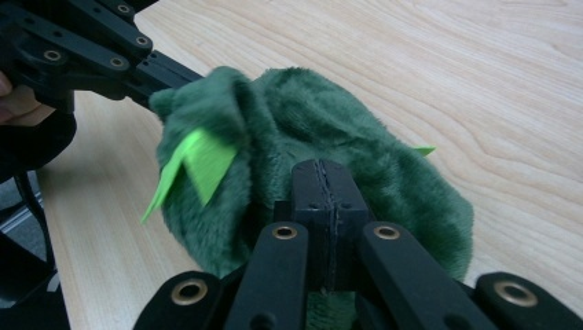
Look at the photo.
Q1. the depth at the felt spike at [200, 161]?
A1. 3.7in or so.

Q2. The spot at pixel [454, 48] or the spot at pixel [554, 123]: which one is farther away from the camera?
A2. Looks like the spot at pixel [454, 48].

Q3. Guess how far the spot at pixel [69, 24] is from the lens.
A3. The depth is 5.6in.

Q4. Find the fur. Give the pixel, then the depth in inches.
A4. [310, 117], 5.6in

